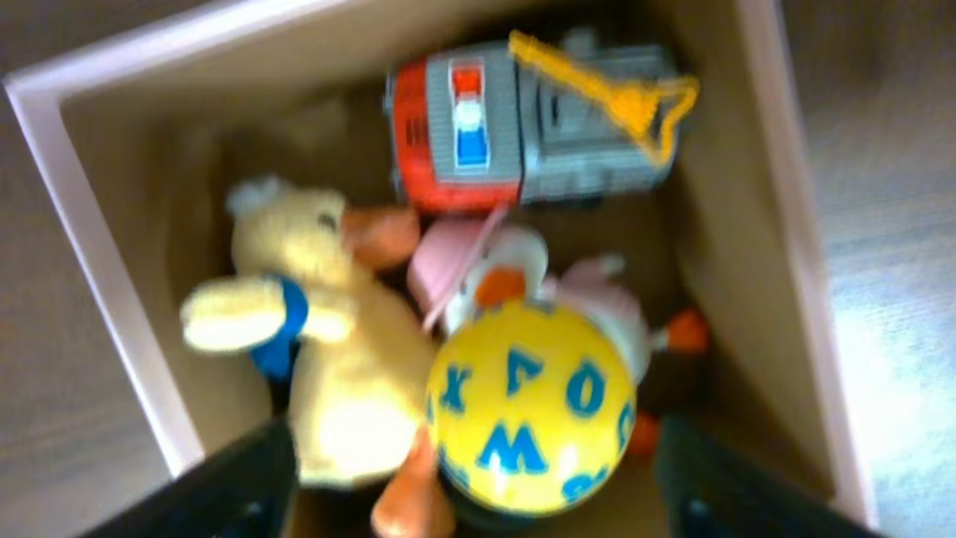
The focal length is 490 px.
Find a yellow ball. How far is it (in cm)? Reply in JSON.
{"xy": [532, 395], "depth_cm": 13.1}
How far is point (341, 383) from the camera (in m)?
0.17
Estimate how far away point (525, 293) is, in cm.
17.7
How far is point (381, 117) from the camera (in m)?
0.22
